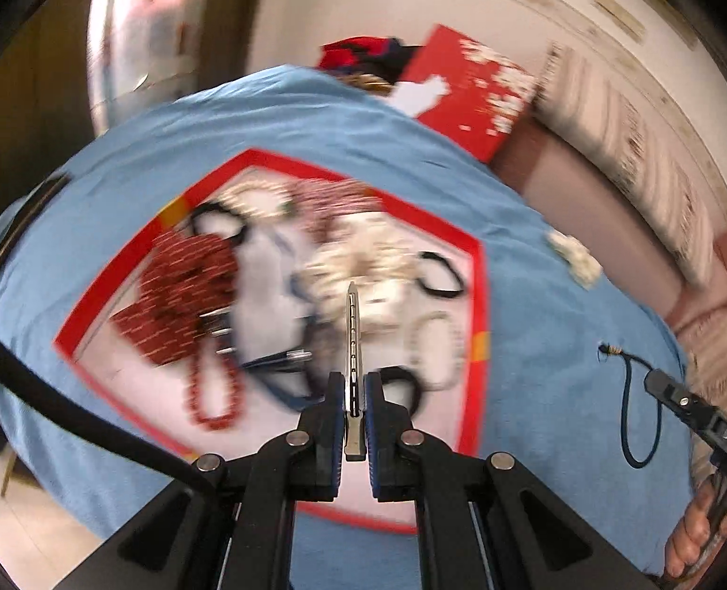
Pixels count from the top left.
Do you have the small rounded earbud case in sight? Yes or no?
No
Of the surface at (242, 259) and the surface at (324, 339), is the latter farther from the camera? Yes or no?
No
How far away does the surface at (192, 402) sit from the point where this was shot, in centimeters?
Somewhere near 13.5 centimetres.
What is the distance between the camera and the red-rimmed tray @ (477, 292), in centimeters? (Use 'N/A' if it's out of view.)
Depth: 24.4 centimetres.
